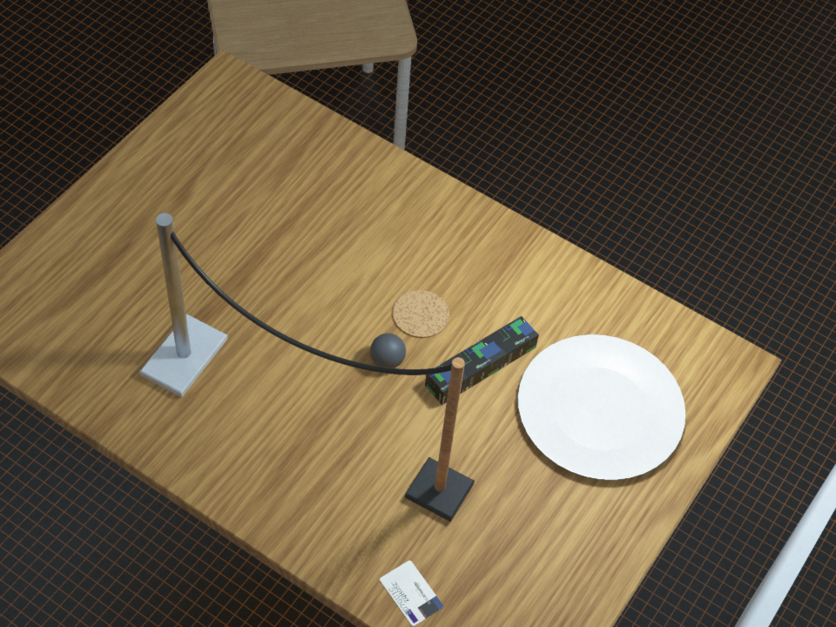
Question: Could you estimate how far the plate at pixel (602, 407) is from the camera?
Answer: 2.19 m

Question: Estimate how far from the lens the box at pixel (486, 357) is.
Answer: 2.19 m

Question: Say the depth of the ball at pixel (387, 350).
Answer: 2.17 m

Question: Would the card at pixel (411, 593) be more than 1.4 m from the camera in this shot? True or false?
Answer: true

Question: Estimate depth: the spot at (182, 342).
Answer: 2.15 m

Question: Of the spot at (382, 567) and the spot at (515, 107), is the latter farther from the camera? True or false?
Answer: true

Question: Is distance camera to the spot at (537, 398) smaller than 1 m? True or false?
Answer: false

